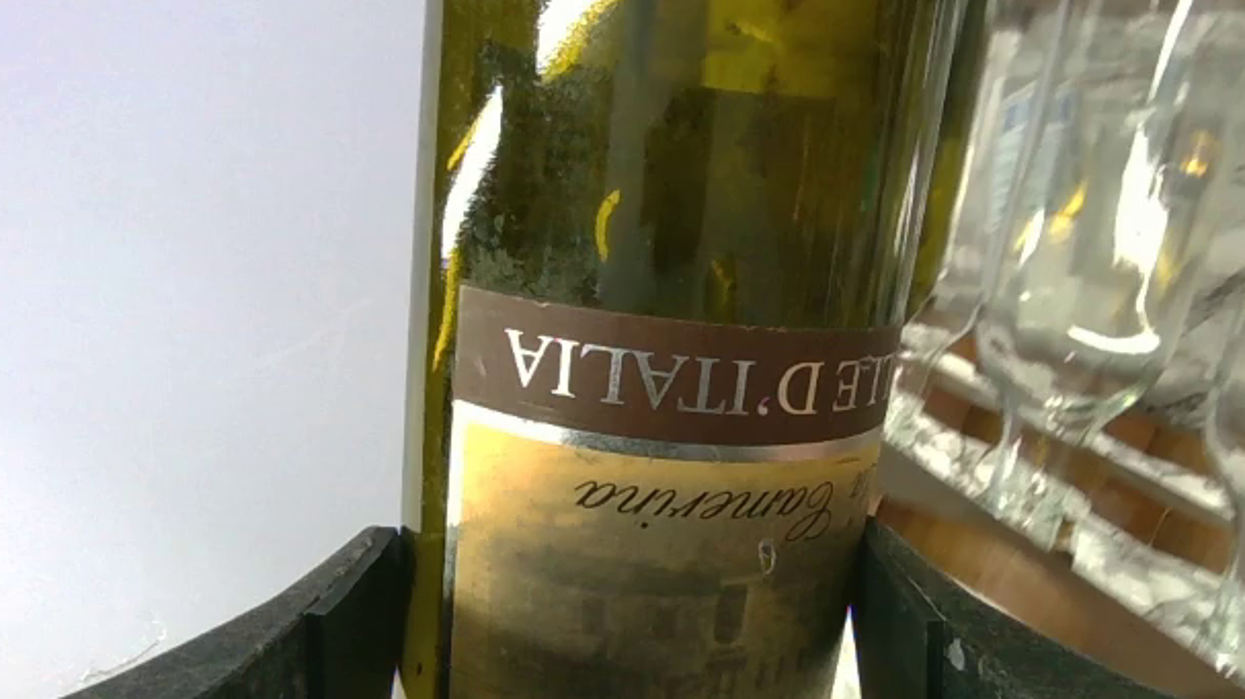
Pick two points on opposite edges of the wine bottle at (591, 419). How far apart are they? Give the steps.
Real size ≈ 6.1 cm
Opposite edges: (423, 410), (879, 435)
Apparent size = √((879 − 423)² + (435 − 410)²) = 457 px
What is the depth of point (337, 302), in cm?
74.5
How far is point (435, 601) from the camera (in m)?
0.121
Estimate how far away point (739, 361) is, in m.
0.104
